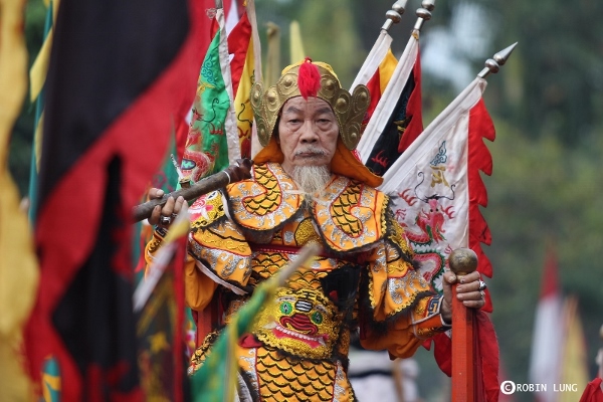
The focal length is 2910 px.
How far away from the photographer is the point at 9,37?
5.68 metres

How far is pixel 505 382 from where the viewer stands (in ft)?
51.8

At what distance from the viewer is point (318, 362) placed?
434 inches

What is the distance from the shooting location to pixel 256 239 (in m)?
11.3

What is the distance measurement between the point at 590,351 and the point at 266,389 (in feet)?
92.4

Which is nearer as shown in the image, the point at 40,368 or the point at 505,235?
the point at 40,368

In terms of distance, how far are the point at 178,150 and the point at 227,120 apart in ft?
1.47

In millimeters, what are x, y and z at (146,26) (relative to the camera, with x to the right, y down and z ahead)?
(-328, -368, 6145)

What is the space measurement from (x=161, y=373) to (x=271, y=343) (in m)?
4.16

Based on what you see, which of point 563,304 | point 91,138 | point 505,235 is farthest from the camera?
point 505,235

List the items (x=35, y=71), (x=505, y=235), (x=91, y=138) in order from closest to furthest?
(x=91, y=138) < (x=35, y=71) < (x=505, y=235)

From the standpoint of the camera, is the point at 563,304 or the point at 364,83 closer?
the point at 364,83

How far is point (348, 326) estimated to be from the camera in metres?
11.5

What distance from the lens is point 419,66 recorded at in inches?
539

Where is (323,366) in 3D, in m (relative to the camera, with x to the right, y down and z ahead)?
(0.08, 0.63, 11.05)

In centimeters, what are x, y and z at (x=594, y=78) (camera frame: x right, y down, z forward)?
(453, -189, 4500)

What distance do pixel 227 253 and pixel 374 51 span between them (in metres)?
3.03

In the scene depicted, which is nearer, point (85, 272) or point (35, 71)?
point (85, 272)

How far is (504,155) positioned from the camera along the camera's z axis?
41625 mm

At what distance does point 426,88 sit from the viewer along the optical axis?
4319 cm

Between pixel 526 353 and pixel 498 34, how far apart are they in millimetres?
7442

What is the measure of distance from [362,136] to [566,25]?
32.4 m

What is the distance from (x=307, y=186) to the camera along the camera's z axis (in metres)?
11.6
